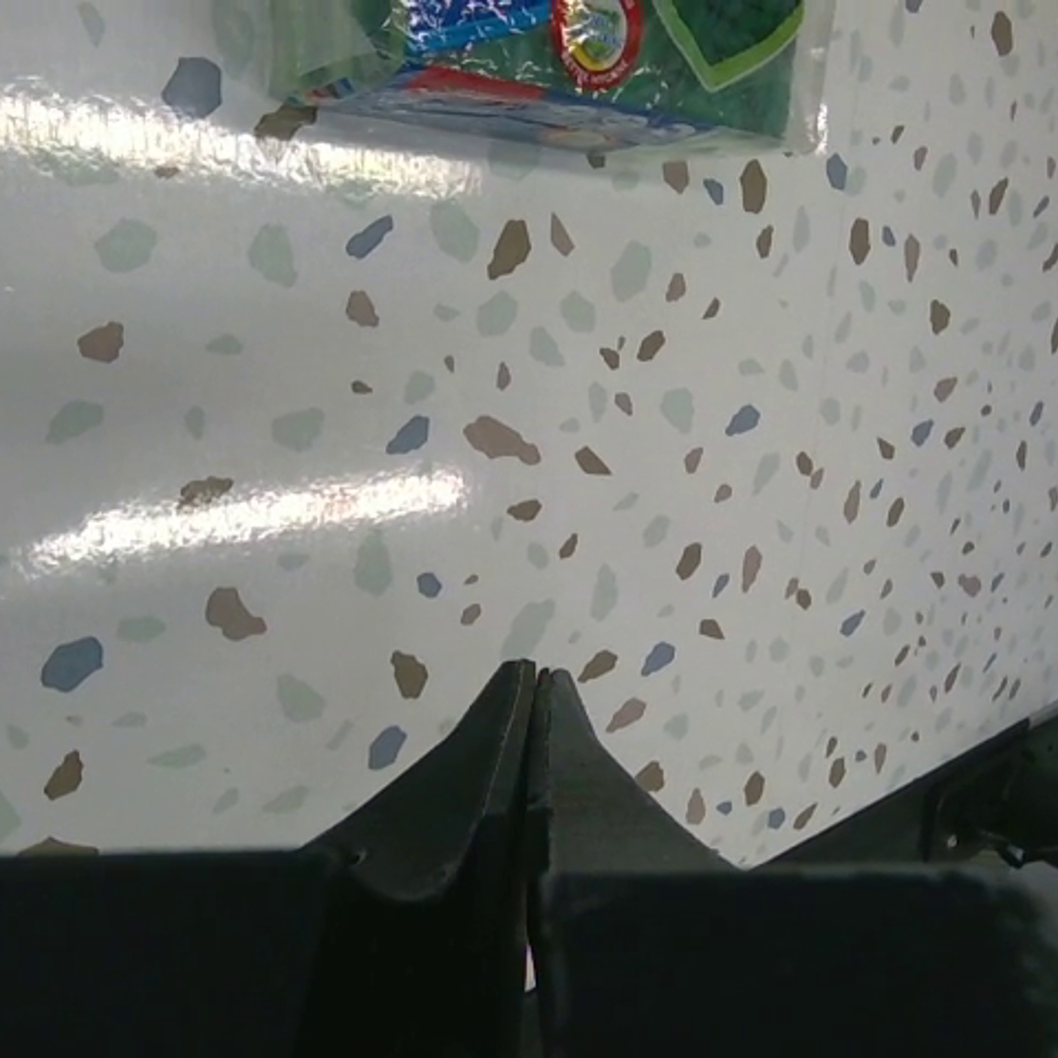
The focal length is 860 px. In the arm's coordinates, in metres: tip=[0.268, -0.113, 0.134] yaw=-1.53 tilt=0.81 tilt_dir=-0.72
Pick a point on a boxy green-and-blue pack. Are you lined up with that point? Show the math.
Boxy green-and-blue pack: pixel (585, 76)
Spot straight below the gripper: (292, 520)
Offset right in the picture ~ 0.053 m
Offset up in the picture ~ 0.110 m
Picture right, in the arm's axes = (cos(yaw), sin(yaw)) = (cos(-1.53), sin(-1.53)) = (0.041, -0.999)
Picture up, in the arm's axes = (-sin(yaw), cos(yaw)) = (0.999, 0.041)
Move = offset right * picture right + offset up * picture up = 0.053 * (0.041, -0.999) + 0.110 * (0.999, 0.041) = (0.112, -0.048) m
New position = tip + move = (0.268, -0.113) + (0.112, -0.048) = (0.380, -0.161) m
Length of the move = sqrt(0.112**2 + (-0.048)**2) = 0.122 m
Lined up (within 0.02 m)? 0.122 >= 0.02, so no
